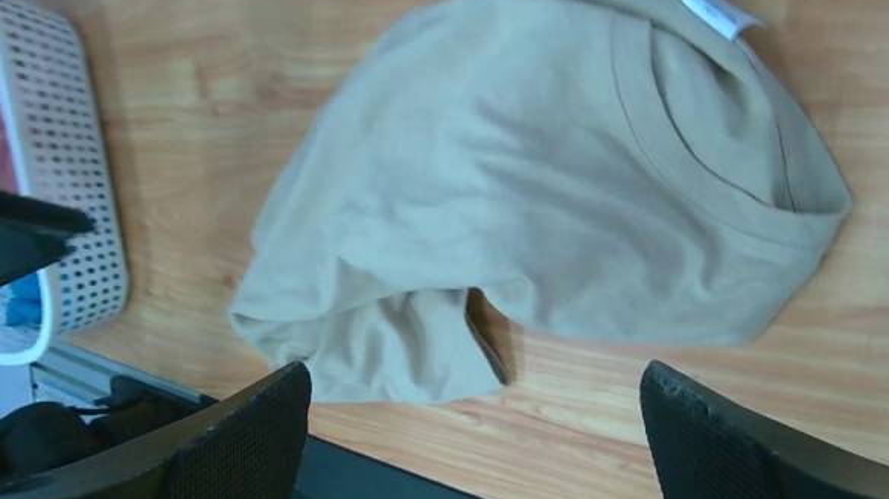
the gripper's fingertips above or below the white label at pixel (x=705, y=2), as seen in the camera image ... below
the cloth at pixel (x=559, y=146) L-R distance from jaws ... 3.8 centimetres right
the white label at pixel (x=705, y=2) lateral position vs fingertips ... 9.9 centimetres right
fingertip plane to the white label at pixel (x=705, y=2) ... 18.2 centimetres
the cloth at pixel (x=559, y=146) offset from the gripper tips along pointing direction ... 14.9 centimetres
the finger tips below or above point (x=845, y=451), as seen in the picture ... above
